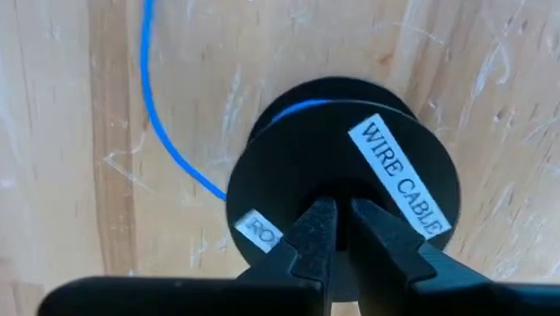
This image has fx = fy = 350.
(1) Is distance camera to pixel <410, 95> smaller than 0.05 meters? Return JSON.
Solution: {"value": false}
(2) Guess how far the black spool at <343, 163> is from the lens. I need it in m. Return JSON.
Solution: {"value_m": 0.104}
(3) Distance of the black spool at <343, 163> relative to pixel <395, 163>? I need it in m. Return JSON.
Solution: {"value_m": 0.016}
(4) What's the depth of pixel <395, 163> in this frame? I need it in m. Return JSON.
Solution: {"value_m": 0.103}
(5) Find the distance between pixel <419, 186> and the camera. I need it in m. Return JSON.
Solution: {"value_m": 0.105}
(6) Along the viewing direction, how far away is pixel <346, 144>? I need it in m. Return JSON.
Solution: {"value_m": 0.102}
(7) How far away does pixel <408, 147> sit from the point where this was shot? I need it in m. Return JSON.
Solution: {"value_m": 0.101}
